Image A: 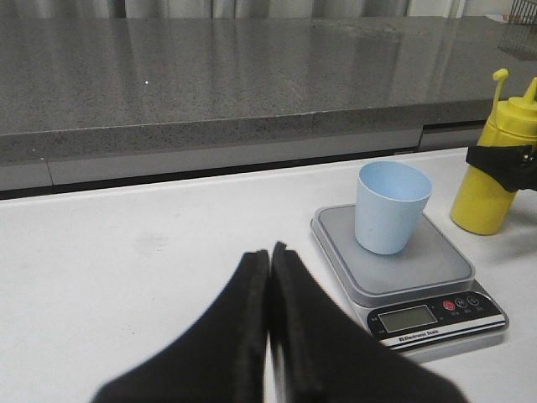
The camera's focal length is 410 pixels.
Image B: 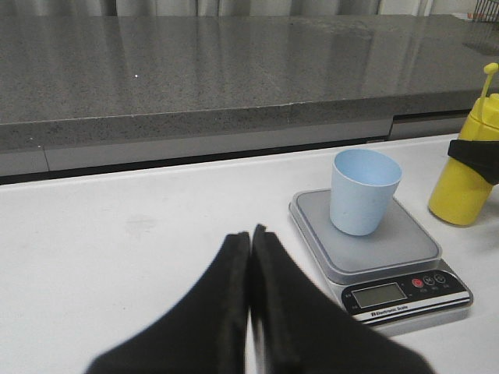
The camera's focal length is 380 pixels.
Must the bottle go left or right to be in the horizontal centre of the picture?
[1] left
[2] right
[1] left

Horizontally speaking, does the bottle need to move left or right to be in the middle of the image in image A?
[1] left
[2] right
[1] left

